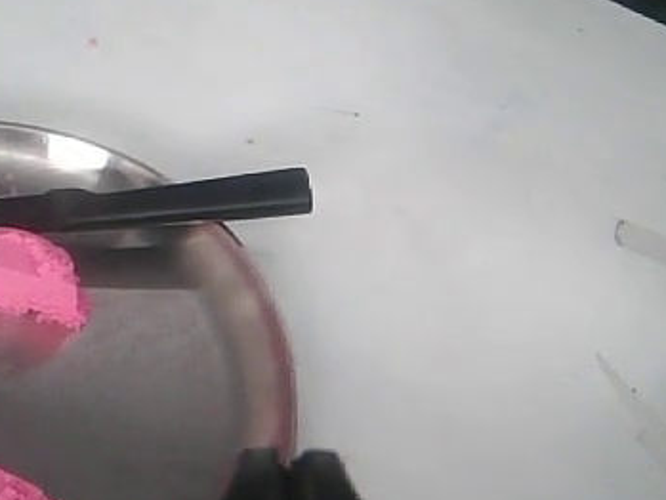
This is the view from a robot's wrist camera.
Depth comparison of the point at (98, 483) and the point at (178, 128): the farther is the point at (178, 128).
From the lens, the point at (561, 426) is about 448 mm away.
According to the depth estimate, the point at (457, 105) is 567 mm from the camera.
